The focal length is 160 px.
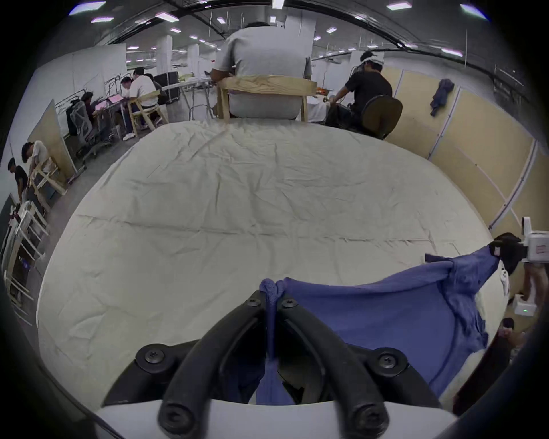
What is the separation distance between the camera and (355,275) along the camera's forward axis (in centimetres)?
23.3

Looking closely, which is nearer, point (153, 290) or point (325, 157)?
point (153, 290)

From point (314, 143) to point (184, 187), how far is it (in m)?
0.47

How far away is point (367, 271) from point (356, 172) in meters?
0.33

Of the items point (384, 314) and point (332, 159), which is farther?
point (332, 159)

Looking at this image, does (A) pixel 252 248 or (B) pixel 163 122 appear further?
(B) pixel 163 122

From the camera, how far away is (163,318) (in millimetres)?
161

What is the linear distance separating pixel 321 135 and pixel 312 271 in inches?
24.00

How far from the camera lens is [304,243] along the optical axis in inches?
10.43

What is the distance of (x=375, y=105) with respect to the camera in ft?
2.98

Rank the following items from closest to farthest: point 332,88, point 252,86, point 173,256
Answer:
point 173,256
point 252,86
point 332,88

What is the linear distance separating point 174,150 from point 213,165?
20.2 cm

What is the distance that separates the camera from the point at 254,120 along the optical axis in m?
0.69

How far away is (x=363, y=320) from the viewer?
0.17 meters

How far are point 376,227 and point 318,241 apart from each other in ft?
0.48

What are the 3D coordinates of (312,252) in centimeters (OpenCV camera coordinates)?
(6.1, 5.2, 25.6)

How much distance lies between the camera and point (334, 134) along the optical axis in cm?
67.0

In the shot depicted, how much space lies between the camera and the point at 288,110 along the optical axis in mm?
724

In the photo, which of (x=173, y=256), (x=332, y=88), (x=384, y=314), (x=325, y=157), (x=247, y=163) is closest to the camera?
(x=384, y=314)

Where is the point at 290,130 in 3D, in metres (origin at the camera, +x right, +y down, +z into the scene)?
(0.067, -0.379, 0.620)

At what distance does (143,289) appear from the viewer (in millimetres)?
180

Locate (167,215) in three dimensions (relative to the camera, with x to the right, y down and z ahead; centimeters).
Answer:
(-20.9, -1.0, 27.3)
